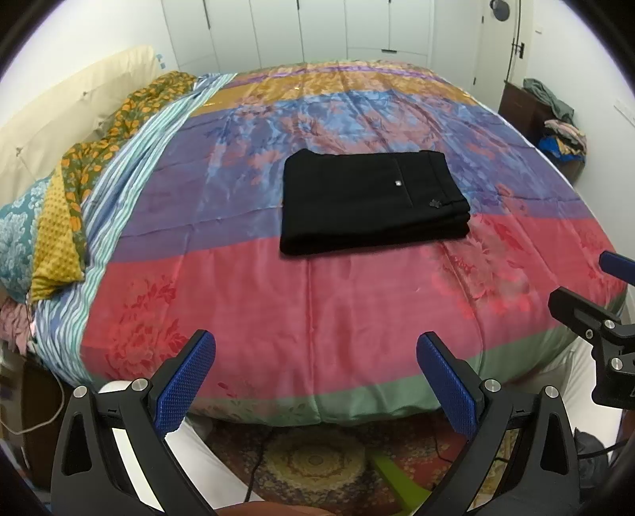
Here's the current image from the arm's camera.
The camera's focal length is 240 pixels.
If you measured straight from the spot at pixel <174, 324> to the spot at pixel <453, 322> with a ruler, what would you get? 0.384 metres.
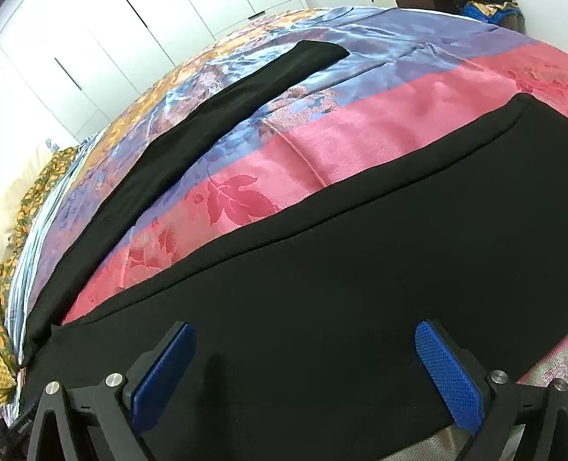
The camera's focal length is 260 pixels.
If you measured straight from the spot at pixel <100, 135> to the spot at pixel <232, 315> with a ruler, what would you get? 1.735 metres.
